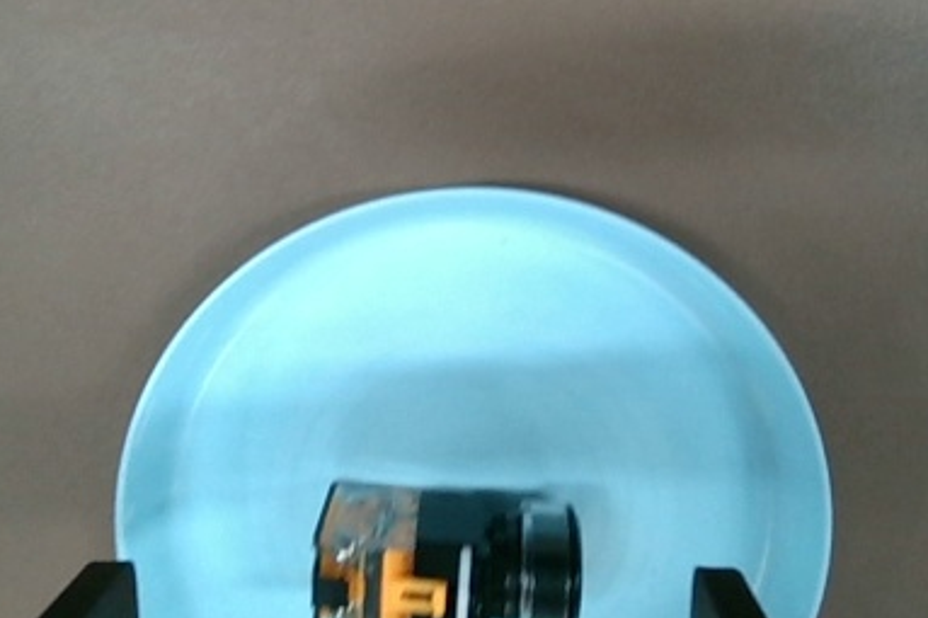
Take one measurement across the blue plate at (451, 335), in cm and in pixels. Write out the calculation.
True size ≈ 18.5 cm
Edge pixels: (117, 511), (829, 511)
Size in pixels = 829 − 117 = 712 px
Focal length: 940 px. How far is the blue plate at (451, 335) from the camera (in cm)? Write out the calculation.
Depth = focal length × true size ÷ size in pixels = 940 × 18.5 ÷ 712 = 24.4 cm
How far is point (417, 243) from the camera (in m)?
0.241
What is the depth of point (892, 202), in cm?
24.6
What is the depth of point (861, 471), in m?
0.260
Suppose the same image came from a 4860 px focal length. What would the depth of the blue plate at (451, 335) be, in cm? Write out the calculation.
Depth = focal length × true size ÷ size in pixels = 4860 × 18.5 ÷ 712 = 126.3 cm
